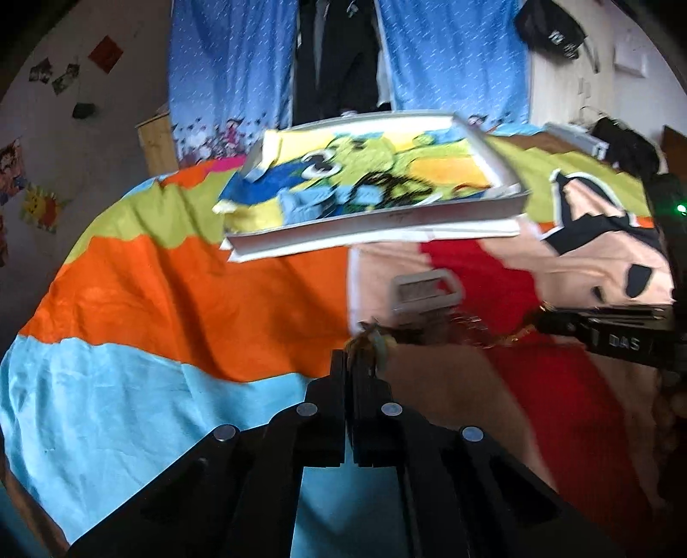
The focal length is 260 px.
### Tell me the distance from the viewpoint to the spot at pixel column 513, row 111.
about 29.9 inches

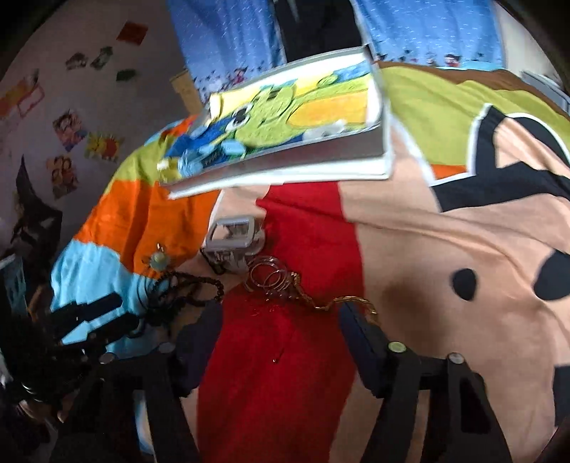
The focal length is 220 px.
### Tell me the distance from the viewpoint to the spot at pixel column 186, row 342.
about 3.0 inches

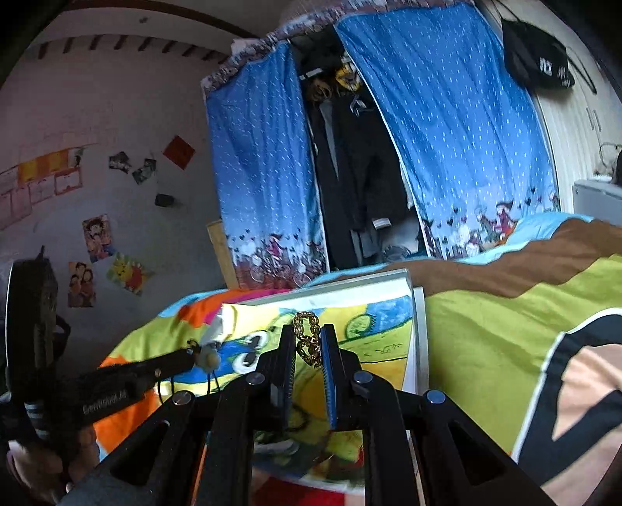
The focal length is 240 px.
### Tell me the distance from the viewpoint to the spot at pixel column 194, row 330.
about 21.2 inches

